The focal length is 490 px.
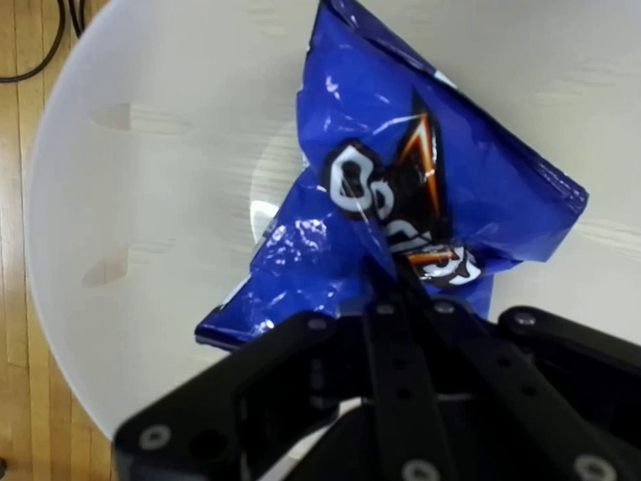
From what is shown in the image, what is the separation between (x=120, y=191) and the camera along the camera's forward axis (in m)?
0.157

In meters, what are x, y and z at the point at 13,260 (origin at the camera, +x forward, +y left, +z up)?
(1.177, 0.761, -0.050)

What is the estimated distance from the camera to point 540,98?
0.193 metres

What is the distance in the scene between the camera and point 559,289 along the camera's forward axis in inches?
7.91

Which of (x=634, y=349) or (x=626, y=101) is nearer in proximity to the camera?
(x=634, y=349)

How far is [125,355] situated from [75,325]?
2.6cm

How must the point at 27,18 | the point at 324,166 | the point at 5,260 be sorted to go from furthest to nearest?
the point at 5,260 → the point at 27,18 → the point at 324,166

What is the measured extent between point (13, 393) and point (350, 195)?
152.0 centimetres

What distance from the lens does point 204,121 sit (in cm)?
17.5

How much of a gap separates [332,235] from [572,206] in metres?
0.073

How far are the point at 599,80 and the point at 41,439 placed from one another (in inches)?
63.66

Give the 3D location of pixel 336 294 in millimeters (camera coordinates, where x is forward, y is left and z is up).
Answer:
(158, -5, -18)

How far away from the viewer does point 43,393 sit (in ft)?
4.299

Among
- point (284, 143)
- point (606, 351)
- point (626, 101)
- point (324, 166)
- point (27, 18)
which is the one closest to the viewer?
point (606, 351)

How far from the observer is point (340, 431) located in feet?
0.294

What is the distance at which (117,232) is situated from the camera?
0.534 feet

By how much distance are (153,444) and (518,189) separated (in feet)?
0.395

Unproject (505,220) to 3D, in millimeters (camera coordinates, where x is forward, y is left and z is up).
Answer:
(150, -55, 6)

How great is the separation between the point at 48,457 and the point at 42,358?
1.120ft

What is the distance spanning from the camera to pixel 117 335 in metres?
0.169

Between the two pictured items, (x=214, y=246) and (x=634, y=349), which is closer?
(x=634, y=349)

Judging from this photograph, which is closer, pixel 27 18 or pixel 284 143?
pixel 284 143

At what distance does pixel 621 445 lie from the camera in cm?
8.6
